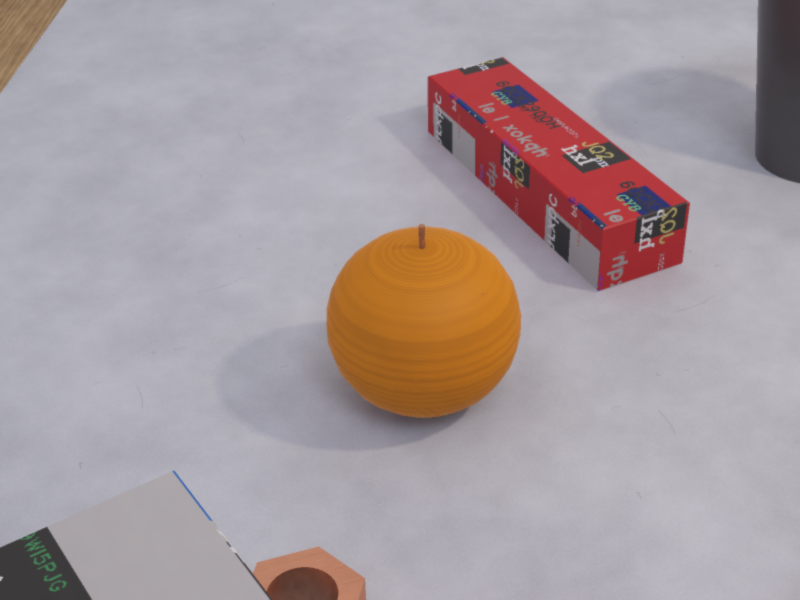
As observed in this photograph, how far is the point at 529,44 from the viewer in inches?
32.44

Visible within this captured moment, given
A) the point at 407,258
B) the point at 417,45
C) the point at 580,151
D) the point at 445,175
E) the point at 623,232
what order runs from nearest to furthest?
1. the point at 407,258
2. the point at 623,232
3. the point at 580,151
4. the point at 445,175
5. the point at 417,45

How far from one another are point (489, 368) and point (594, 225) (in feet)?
0.382

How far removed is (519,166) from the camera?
64.9cm

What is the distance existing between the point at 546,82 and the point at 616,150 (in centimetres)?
14.7

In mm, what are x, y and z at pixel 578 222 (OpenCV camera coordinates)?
(83, -36, 612)

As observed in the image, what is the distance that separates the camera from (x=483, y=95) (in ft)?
2.286

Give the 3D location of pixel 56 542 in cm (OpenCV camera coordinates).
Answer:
(-7.5, 5.3, 28.7)

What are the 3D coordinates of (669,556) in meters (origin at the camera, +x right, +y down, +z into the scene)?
(0.098, 0.094, 0.483)

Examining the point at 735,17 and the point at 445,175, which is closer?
the point at 445,175

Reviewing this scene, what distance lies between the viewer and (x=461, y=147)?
704mm

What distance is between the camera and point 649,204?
1.995ft

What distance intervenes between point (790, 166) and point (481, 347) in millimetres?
259

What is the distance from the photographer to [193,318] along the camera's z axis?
60.6cm

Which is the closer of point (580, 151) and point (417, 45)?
point (580, 151)

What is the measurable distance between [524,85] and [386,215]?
4.24 inches

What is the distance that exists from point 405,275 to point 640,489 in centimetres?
12.3

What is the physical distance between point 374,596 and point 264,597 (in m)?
0.204

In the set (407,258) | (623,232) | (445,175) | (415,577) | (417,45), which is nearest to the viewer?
(415,577)

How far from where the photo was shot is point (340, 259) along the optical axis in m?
0.641

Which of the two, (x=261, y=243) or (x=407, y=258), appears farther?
(x=261, y=243)

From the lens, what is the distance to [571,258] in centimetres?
62.8

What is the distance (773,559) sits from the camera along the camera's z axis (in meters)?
0.481
